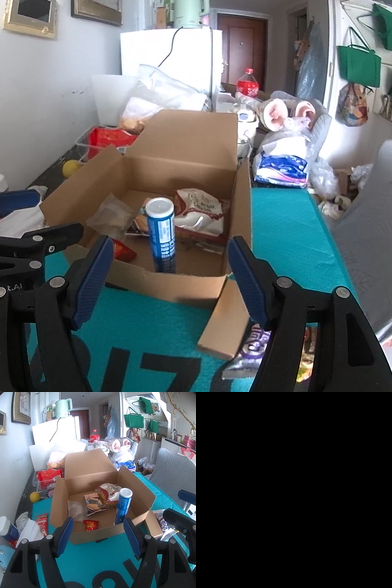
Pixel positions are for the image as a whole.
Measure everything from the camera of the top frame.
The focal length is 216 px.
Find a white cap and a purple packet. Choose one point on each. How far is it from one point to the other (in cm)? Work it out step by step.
White cap: at (160, 207), depth ≈ 21.0 cm
Purple packet: at (249, 352), depth ≈ 16.4 cm
Gap across the image ≈ 18.1 cm
Depth gap = 21.0 - 16.4 = 4.6 cm
Straight-line distance = √(gap across the image² + depth gap²) = √(18.1² + 4.6²) = 18.7 cm
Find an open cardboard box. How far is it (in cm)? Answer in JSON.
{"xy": [193, 138], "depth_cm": 47.1}
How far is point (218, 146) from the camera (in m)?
0.443
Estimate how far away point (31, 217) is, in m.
0.363
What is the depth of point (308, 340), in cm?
15.4
